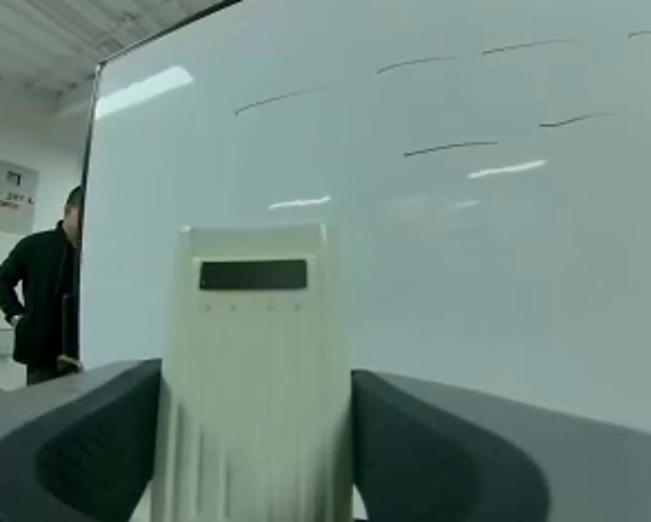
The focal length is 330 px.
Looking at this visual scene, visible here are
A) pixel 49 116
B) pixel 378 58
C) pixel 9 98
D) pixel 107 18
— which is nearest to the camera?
pixel 378 58

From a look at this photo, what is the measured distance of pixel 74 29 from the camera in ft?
4.915

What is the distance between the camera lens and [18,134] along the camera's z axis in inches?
72.62

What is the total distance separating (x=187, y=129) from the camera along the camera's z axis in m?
0.526

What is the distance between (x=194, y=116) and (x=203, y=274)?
536mm

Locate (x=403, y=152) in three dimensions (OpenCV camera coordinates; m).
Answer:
(0.106, -0.142, 0.433)

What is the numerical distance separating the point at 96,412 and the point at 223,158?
0.498 meters

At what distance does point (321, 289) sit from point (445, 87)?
43.9 centimetres

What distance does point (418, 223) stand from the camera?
425mm

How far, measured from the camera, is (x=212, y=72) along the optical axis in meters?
0.522

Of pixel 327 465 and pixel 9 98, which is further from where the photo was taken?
pixel 9 98

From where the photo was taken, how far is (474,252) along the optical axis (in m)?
0.406

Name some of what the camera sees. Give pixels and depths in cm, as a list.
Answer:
- cream eraser [256, 405]: 8.7 cm

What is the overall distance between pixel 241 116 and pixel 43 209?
2.611 metres

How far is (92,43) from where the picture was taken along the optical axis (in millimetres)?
1670

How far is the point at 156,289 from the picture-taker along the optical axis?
1.704ft

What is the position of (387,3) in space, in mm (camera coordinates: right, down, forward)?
(115, -405, 447)

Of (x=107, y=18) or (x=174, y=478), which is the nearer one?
(x=174, y=478)
